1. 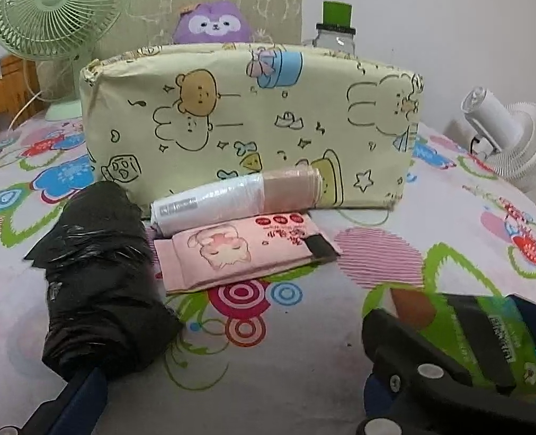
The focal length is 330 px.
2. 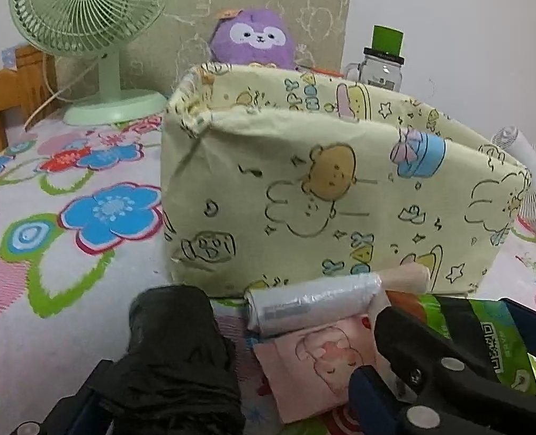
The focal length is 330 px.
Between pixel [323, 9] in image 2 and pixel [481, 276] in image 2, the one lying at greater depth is pixel [323, 9] in image 2.
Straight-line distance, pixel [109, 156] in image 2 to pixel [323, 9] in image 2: 50.5cm.
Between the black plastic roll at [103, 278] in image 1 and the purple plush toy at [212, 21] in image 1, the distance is 55.6cm.
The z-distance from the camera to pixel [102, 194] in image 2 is 24.3cm.
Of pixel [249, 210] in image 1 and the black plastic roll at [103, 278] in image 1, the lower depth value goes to the black plastic roll at [103, 278] in image 1.
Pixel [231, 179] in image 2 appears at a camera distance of 11.8cm.
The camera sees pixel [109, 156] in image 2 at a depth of 31.3cm.
